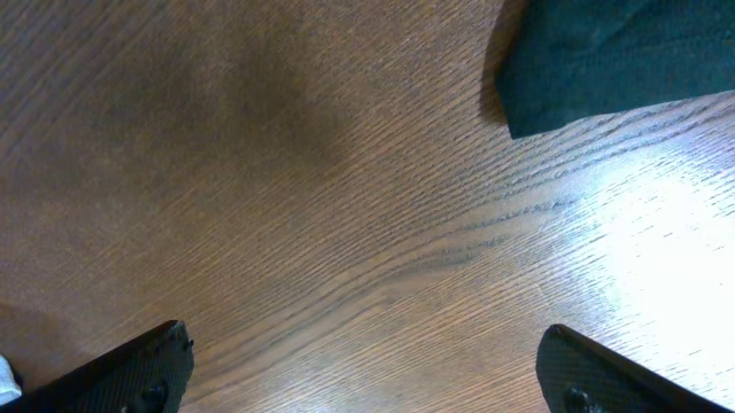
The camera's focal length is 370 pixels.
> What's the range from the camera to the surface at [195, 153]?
approx. 17.8 cm
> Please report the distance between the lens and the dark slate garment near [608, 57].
approx. 14.0 cm
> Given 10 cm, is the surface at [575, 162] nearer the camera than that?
no
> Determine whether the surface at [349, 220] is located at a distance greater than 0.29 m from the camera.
no
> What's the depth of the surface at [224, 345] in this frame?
approx. 21.4 cm
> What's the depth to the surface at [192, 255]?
approx. 19.7 cm
